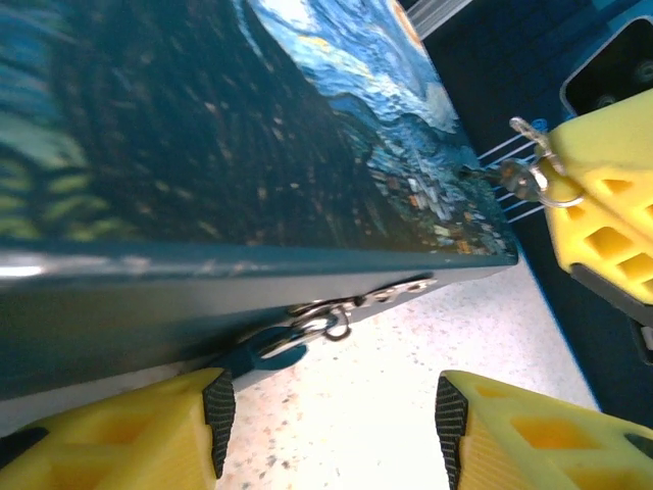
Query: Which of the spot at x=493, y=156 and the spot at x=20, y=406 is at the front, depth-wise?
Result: the spot at x=20, y=406
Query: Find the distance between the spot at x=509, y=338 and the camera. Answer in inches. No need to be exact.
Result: 13 in
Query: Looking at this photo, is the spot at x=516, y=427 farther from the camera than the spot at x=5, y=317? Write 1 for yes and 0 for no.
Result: 1
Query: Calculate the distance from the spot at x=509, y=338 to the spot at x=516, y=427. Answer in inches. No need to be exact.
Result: 12 in
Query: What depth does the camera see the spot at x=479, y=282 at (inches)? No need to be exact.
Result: 13 in
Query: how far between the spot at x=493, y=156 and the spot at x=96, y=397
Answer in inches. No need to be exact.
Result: 25 in
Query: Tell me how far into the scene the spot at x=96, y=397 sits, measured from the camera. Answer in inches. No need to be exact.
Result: 4 in
